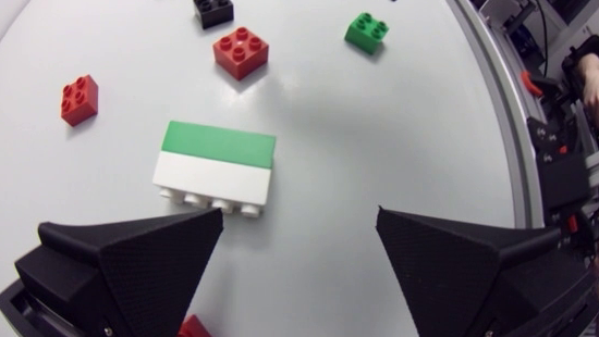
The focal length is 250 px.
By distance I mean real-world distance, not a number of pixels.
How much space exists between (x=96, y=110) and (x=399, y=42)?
29.4cm

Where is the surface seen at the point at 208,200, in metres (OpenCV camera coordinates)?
(-0.050, 0.018, 0.128)

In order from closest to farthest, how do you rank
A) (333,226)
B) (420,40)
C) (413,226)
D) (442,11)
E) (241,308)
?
(413,226) < (241,308) < (333,226) < (420,40) < (442,11)

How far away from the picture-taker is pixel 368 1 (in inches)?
9.34

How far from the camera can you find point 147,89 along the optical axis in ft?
0.53

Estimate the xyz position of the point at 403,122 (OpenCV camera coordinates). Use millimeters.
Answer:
(86, -37, 189)

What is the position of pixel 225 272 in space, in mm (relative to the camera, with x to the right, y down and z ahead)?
(-44, 64, 137)

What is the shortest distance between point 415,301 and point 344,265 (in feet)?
0.26

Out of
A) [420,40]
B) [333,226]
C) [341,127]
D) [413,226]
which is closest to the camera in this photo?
[413,226]

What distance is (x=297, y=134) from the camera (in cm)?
17.1

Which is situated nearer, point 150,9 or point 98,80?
point 98,80

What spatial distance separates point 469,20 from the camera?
243 mm

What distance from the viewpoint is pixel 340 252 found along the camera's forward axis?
0.15 metres

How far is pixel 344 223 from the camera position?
6.21 inches

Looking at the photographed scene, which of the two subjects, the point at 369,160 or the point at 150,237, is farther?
the point at 369,160

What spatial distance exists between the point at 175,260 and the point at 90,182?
13.2 cm

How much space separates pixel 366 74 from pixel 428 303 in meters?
0.18

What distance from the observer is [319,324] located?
0.14 metres

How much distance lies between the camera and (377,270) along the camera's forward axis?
0.15m

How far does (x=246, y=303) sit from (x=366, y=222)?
0.09 m

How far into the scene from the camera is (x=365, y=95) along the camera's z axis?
0.19 meters

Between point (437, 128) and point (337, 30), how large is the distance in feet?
0.43

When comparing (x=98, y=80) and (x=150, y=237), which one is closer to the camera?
(x=150, y=237)
